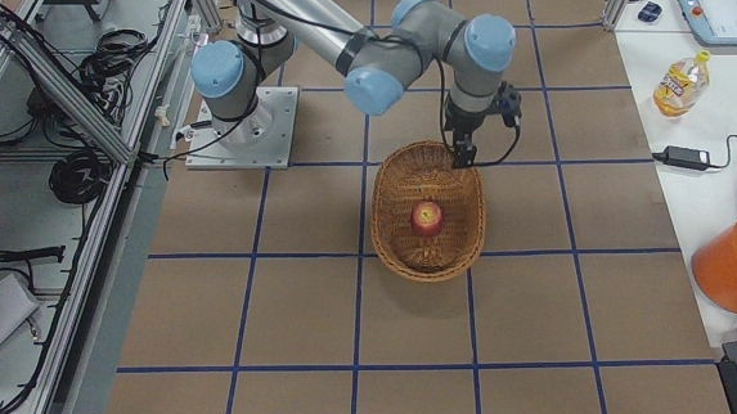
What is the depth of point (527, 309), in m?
1.002
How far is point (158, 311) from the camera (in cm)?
100.4
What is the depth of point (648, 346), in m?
0.960
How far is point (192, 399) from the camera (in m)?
0.920
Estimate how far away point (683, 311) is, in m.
0.993
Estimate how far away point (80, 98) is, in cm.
167.8
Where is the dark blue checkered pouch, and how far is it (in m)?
(648, 13), 1.533 m
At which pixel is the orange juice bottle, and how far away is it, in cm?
(684, 81), 125.0 cm
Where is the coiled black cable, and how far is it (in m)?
(79, 176), 2.000 m
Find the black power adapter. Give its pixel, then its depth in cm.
(677, 156), 125.5 cm
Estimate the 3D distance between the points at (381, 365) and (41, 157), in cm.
186.0
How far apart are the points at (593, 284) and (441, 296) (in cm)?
32.9
